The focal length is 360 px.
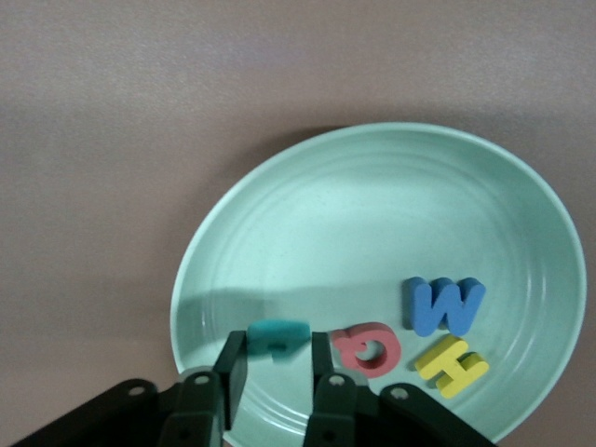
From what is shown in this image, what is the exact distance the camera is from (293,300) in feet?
0.631

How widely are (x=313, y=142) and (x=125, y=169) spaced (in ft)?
0.301

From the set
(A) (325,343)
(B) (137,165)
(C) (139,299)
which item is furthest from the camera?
(C) (139,299)

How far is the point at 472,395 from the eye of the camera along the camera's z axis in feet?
0.685

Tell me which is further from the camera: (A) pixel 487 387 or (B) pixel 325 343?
(A) pixel 487 387

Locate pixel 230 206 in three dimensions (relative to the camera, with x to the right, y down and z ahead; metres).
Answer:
(-0.031, -0.009, 0.157)

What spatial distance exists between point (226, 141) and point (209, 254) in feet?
0.177

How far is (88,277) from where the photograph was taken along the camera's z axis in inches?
7.32

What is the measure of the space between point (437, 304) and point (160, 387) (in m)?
0.164

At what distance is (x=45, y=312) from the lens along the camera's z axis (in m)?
0.191

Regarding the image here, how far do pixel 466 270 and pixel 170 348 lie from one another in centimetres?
16.7

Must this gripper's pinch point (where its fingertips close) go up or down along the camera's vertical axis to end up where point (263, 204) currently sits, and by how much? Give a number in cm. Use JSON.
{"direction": "up", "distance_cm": 7.3}

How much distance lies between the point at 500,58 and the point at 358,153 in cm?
7.8

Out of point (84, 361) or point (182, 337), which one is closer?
point (182, 337)

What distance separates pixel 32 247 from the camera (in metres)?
0.179

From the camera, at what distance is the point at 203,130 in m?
0.166

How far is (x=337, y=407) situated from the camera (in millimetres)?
101

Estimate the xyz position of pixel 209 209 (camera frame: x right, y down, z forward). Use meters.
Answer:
(-0.045, -0.009, 0.178)

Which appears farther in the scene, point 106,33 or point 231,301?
point 231,301

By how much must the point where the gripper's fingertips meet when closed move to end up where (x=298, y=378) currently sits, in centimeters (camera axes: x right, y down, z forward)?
(0.9, 2.5, 4.3)

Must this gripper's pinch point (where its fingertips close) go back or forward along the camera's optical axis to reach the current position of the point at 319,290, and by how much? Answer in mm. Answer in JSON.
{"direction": "forward", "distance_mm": 27}

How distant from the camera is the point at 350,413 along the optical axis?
0.098 meters

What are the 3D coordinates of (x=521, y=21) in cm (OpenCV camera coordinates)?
(9.7, -9.1, 15.8)

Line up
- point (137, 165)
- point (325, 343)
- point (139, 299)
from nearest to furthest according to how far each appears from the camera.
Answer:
point (325, 343) → point (137, 165) → point (139, 299)

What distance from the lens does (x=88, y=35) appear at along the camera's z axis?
0.152 meters

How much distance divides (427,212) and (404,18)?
0.089 m

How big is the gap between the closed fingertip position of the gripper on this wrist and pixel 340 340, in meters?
0.043
